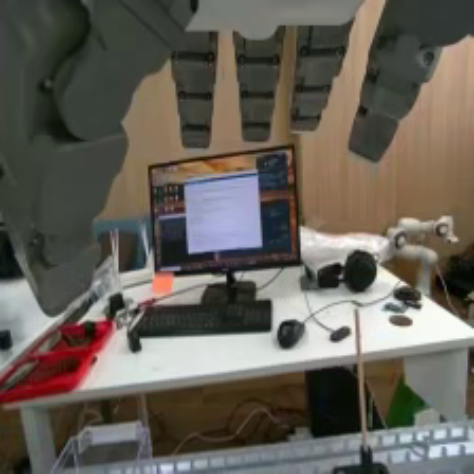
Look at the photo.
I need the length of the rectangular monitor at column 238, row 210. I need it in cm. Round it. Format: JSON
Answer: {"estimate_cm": 53}
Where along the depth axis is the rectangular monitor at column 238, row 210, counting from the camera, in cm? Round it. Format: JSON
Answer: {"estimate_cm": 106}
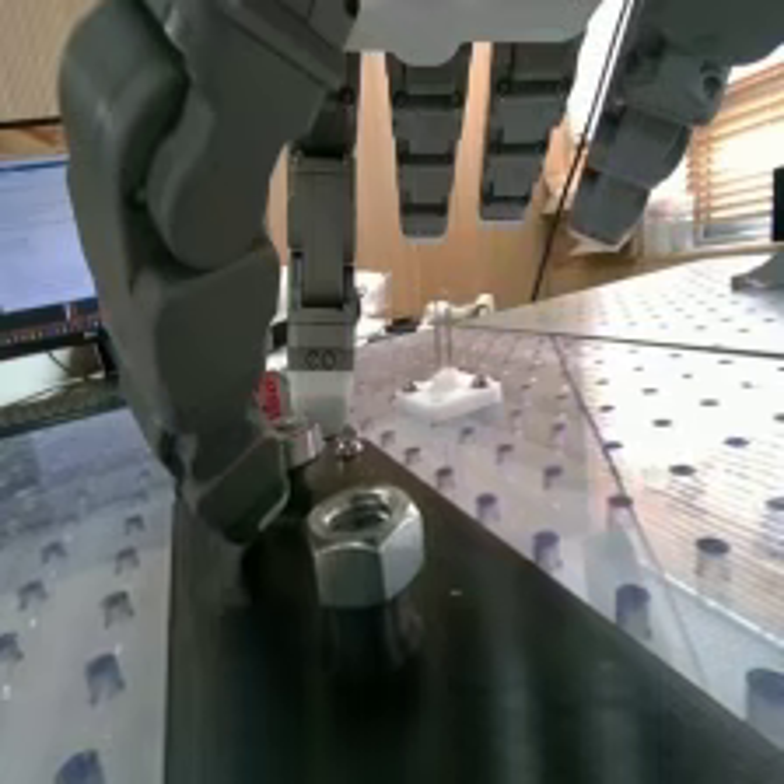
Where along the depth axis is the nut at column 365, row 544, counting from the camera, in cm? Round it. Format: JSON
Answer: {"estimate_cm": 7}
